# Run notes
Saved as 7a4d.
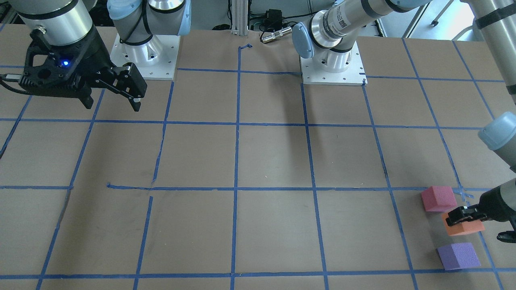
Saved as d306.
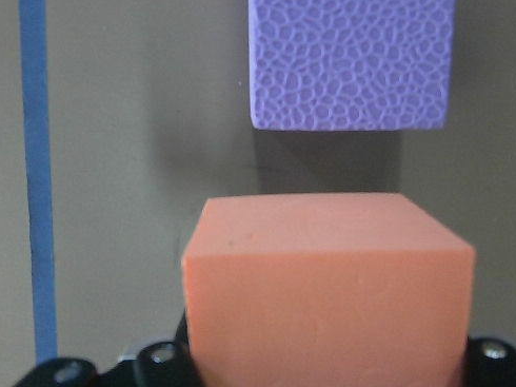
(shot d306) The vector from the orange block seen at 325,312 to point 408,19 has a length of 3.4 in.
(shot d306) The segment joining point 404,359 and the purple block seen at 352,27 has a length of 3.6 in.
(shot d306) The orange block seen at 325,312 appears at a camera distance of 4.3 in.
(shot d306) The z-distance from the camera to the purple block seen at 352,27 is 5.5 in.
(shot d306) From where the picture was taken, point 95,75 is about 8.0 in away.
